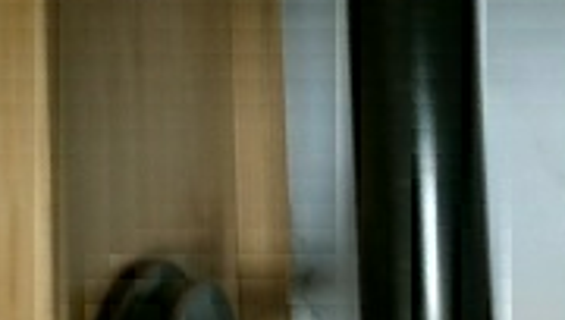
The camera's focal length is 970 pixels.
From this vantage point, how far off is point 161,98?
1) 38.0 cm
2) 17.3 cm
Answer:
2)
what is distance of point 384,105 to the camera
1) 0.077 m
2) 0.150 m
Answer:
2)
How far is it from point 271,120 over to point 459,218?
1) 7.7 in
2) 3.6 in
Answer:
2)
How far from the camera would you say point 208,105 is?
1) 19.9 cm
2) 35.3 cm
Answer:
1)
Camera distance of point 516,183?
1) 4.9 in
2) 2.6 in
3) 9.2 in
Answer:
3)
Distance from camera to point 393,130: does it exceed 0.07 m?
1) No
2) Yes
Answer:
2)
